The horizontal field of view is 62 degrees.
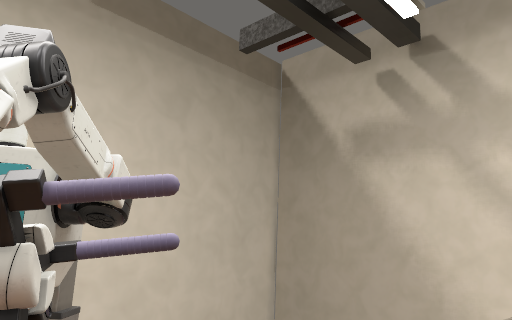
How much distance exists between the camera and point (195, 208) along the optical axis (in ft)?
17.959

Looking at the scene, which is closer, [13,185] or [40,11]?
[13,185]

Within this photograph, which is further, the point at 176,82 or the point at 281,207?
the point at 281,207

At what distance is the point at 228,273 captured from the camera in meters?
5.745

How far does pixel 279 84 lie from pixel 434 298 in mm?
3997

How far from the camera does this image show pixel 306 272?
591.9 centimetres

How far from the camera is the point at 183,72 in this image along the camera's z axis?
560.7cm

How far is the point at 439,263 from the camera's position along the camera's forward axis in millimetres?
4717

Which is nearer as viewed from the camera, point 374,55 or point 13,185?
point 13,185

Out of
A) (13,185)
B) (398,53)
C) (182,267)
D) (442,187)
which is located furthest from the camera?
(398,53)

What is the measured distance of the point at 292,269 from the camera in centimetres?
609.6

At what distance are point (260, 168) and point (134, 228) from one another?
229.8 cm

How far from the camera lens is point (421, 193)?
16.420 feet

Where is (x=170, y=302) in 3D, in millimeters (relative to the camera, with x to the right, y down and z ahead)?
(-1016, 1693, 5032)

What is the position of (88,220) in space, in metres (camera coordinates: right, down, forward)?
(-0.355, 0.128, 0.899)

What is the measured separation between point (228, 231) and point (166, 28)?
9.262 feet

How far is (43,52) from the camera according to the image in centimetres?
58.5

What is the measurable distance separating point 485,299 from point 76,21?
5.218 metres

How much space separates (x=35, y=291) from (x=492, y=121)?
5131mm

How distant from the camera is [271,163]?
21.888 ft

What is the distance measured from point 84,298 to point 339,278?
3098mm

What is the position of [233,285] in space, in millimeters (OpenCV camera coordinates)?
(-307, 1713, 5783)

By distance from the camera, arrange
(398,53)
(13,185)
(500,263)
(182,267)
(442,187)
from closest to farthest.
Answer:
(13,185), (500,263), (442,187), (182,267), (398,53)
